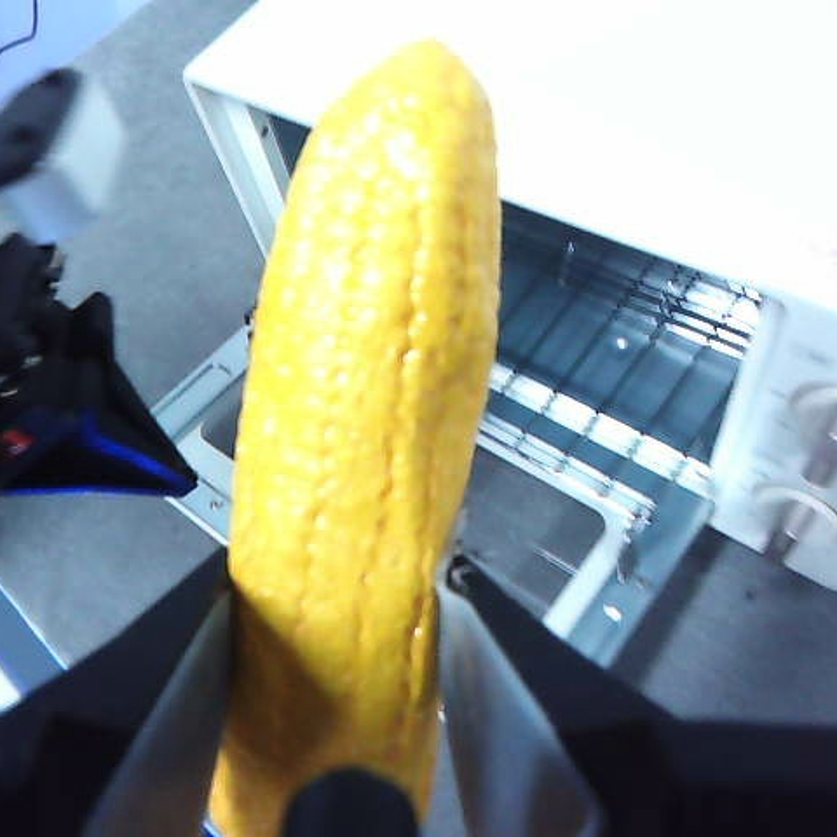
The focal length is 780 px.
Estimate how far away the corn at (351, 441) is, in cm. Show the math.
Real size ≈ 3.1 cm
Opposite edges: (240, 426), (471, 459)
Size in the image = √((471 - 240)² + (459 - 426)²) = 233 px
Distance = focal length · real size / size in the image = 780 · 3.1 / 233 = 10.4 cm
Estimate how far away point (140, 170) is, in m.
0.678
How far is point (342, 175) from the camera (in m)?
0.100
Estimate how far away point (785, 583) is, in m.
0.401
